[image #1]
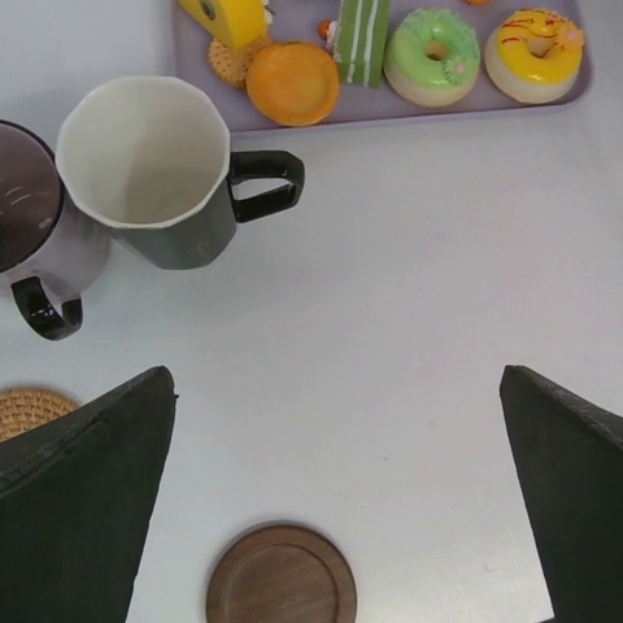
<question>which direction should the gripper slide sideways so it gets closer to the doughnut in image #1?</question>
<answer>Right</answer>
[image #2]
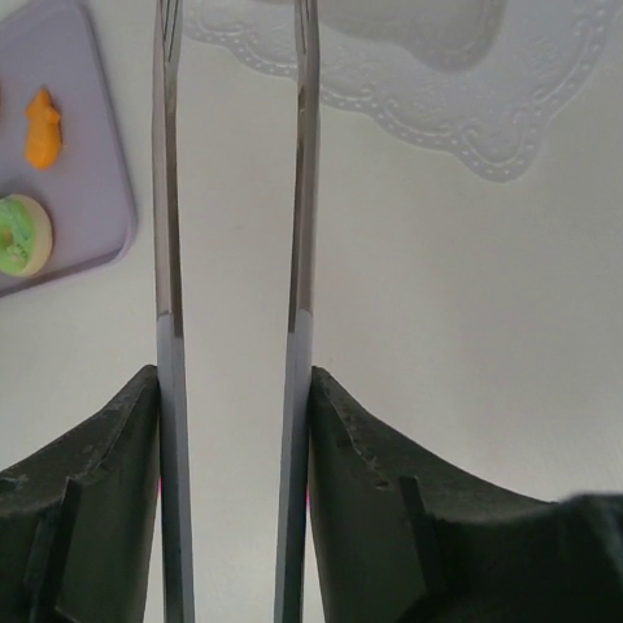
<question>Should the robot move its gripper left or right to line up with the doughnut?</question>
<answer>Left</answer>
